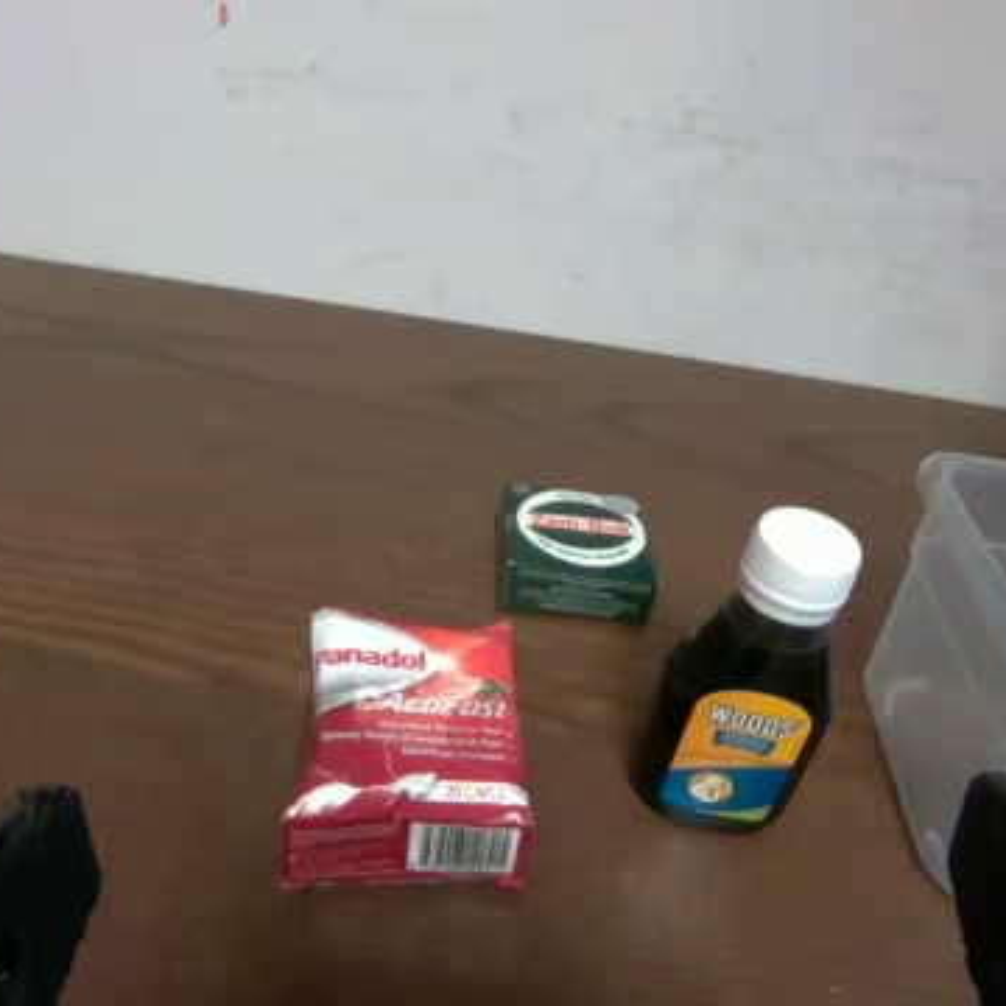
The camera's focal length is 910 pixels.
Of the bottle at pixel <739, 716> and the white cap at pixel <803, 557>, the smaller one in real life is the white cap.
Measured against the small green box at pixel <579, 563>, the bottle at pixel <739, 716> falls to the right in the image.
With the white cap at pixel <803, 557> as the reference, the small green box at pixel <579, 563> lies to the left in the picture.
the depth move for the white cap at pixel <803, 557> to reach the small green box at pixel <579, 563>, relative to the camera, is farther
Looking at the image, the white cap at pixel <803, 557> is positioned relative to the bottle at pixel <739, 716> in this vertical direction: up.
